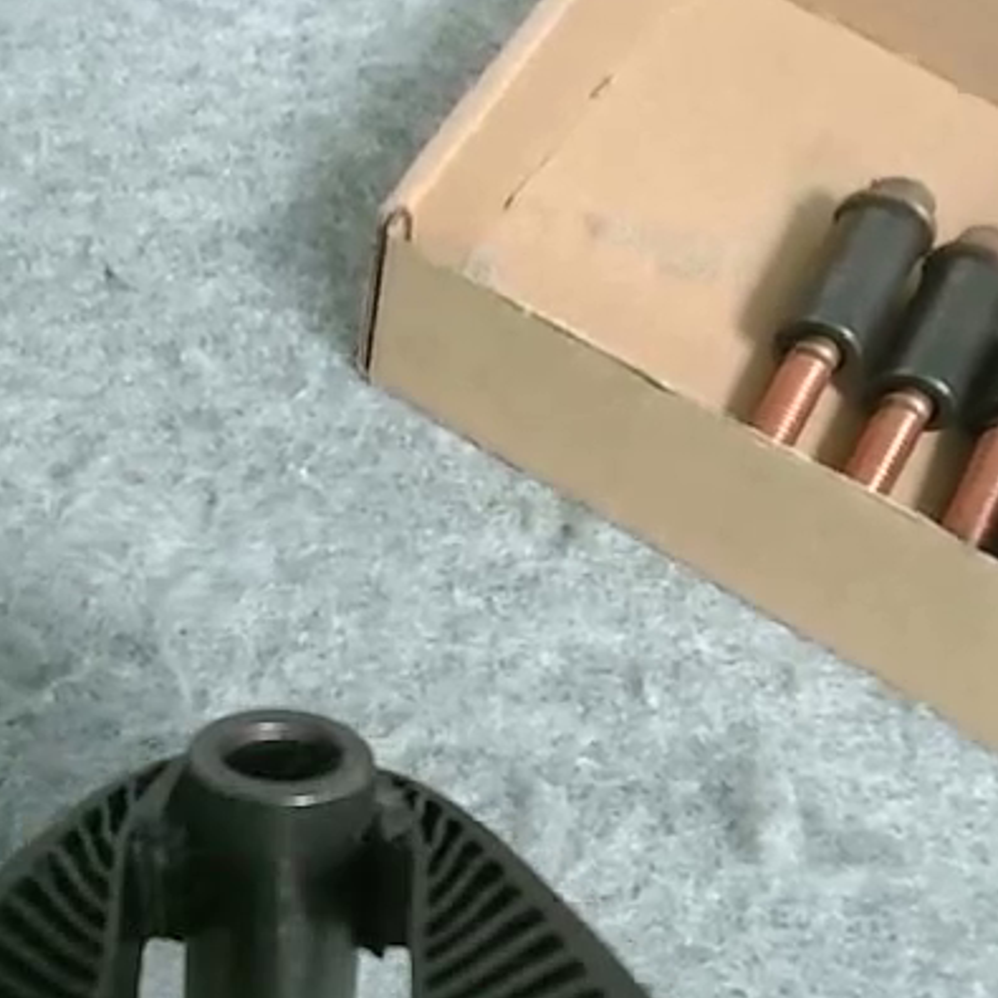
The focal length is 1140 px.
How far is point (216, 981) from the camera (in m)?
0.12
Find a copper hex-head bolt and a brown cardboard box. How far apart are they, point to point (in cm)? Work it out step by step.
Copper hex-head bolt: pixel (880, 236), depth ≈ 23.2 cm
Brown cardboard box: pixel (605, 231), depth ≈ 24.8 cm
Offset in the image plane ≈ 5.2 cm
Depth offset = 24.8 − 23.2 = 1.6 cm
Straight-line distance = √(offset in the image plane² + depth offset²) = √(5.2² + 1.6²) = 5.4 cm
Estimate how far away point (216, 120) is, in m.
0.26
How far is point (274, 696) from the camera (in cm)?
20.7
